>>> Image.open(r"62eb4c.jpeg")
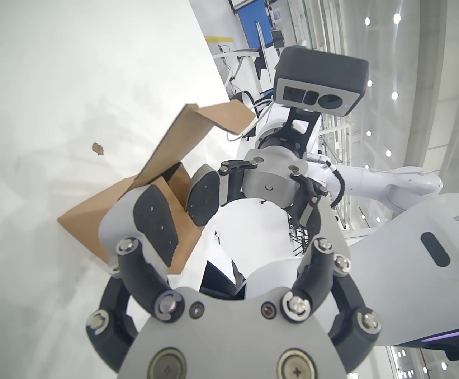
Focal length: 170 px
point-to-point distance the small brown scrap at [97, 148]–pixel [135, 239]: 16cm
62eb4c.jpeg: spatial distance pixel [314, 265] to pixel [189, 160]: 30cm
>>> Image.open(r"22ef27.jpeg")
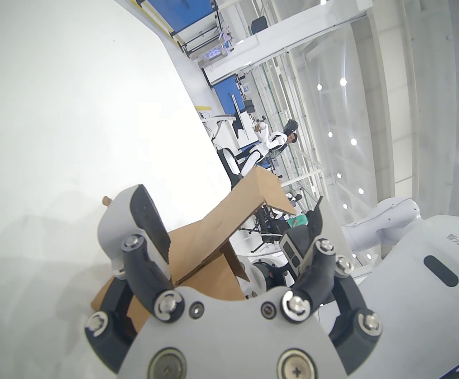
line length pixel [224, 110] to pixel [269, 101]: 211cm
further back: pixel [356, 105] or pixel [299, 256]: pixel [356, 105]
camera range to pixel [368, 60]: 388cm
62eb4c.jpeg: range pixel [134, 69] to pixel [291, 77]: 24cm
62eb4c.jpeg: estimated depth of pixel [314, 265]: 7cm
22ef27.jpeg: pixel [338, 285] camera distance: 7cm
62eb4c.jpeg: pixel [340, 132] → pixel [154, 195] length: 683cm
